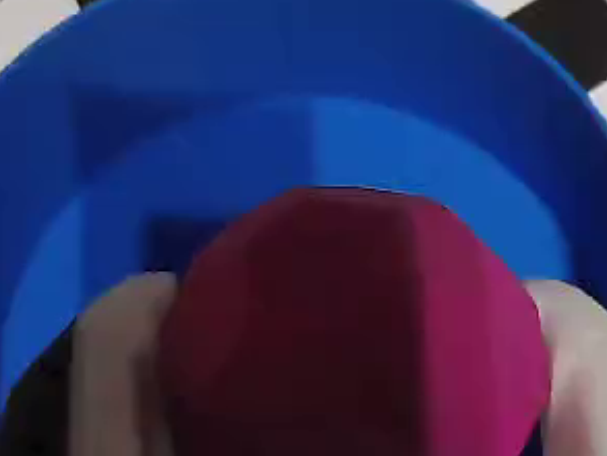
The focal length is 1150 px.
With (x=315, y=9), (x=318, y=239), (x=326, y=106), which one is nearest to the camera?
(x=318, y=239)

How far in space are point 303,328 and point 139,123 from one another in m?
0.091

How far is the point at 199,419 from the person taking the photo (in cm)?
10.5

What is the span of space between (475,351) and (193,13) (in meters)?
0.083

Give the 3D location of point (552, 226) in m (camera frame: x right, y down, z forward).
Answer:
(0.039, 0.000, 0.177)

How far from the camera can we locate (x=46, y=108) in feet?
0.540

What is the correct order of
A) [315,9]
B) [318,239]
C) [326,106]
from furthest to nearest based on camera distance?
1. [326,106]
2. [315,9]
3. [318,239]

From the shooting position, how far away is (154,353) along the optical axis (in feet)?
0.366

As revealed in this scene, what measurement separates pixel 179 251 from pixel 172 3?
43 millimetres

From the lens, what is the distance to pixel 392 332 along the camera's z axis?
0.100 metres

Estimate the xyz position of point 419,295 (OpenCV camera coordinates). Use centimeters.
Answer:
(1.0, 0.6, 10.1)

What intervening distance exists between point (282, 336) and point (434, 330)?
0.044ft

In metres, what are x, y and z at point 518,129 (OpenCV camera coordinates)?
(0.032, -0.015, 0.169)

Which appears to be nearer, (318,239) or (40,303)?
(318,239)

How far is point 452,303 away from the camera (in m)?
0.101

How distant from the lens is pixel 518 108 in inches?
6.41

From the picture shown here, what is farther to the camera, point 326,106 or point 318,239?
point 326,106

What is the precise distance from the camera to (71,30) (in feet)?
0.508

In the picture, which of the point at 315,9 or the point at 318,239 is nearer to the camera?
the point at 318,239

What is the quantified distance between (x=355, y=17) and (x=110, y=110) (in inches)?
1.66

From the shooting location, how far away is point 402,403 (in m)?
0.099

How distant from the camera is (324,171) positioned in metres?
0.186
